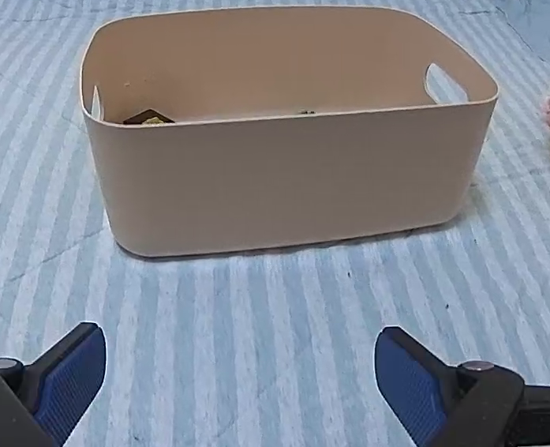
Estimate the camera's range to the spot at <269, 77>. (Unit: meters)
0.542
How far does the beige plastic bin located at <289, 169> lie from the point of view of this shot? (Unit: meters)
0.372
